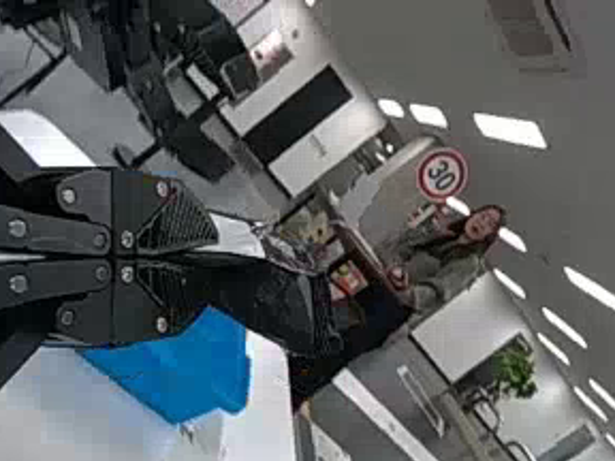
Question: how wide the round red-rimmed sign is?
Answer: 0.46 m

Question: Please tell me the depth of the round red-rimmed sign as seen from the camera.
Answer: 4.09 m

